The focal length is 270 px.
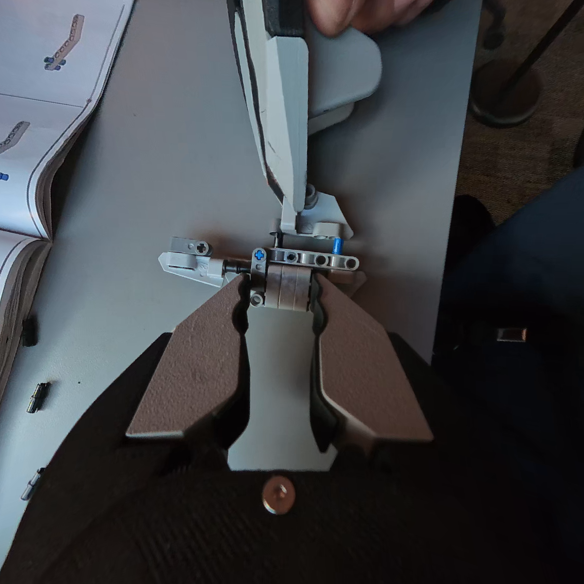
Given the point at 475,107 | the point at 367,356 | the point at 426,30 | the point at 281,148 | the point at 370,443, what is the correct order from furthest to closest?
the point at 475,107, the point at 426,30, the point at 281,148, the point at 367,356, the point at 370,443

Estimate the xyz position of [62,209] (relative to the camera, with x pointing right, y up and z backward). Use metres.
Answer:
(-0.145, 0.051, -0.170)

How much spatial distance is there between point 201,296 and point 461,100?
0.635ft

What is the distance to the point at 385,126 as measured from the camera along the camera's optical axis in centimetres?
17.2

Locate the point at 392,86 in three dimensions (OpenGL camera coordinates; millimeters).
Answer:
(61, 125, -176)

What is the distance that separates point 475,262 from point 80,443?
21.6cm

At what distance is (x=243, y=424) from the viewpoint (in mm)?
75

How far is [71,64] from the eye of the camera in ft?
0.613

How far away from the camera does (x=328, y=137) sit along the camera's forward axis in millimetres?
172

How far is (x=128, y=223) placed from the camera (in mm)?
168

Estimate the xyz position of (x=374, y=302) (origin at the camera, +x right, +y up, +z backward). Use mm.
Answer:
(45, -6, -155)

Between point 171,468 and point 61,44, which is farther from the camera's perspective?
point 61,44

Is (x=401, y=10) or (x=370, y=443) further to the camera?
(x=401, y=10)

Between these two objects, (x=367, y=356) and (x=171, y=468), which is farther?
(x=367, y=356)

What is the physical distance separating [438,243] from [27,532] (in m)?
0.185

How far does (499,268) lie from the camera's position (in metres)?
0.169

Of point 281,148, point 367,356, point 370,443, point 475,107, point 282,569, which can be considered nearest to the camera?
point 282,569

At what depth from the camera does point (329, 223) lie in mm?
152

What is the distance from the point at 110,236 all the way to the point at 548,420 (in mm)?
254

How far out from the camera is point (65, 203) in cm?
17.1

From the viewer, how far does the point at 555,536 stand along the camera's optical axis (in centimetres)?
11.9

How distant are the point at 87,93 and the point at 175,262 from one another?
14.1 cm

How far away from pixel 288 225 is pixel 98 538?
0.133m
